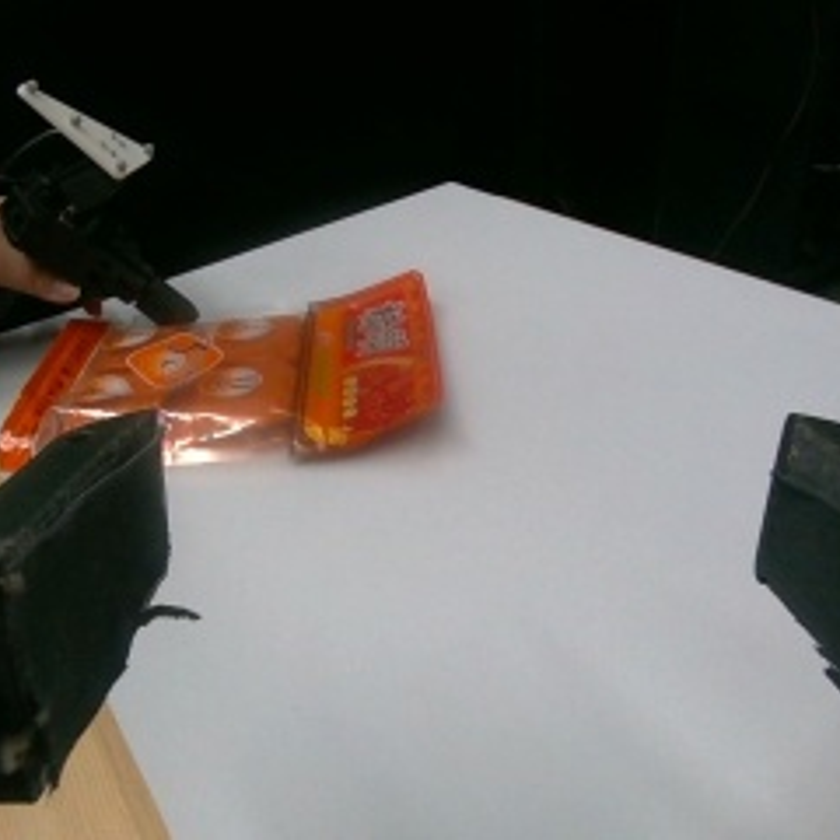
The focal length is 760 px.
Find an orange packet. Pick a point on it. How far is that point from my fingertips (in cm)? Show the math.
Where the fingertips would meet: pixel (446, 463), depth ≈ 11.2 cm
Orange packet: pixel (369, 351), depth ≈ 47.9 cm
Ahead = object depth - fingertip depth = 47.9 - 11.2 = 36.7 cm
Right of the fingertips ≈ -2.0 cm
Down from the fingertips ≈ -4.9 cm
Distance = √(ahead² + right² + down²) = √(36.7² + (-2.0)² + (-4.9)²) = 37.1 cm
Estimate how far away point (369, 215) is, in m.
0.729
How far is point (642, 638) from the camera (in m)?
0.305
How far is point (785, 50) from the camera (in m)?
1.355
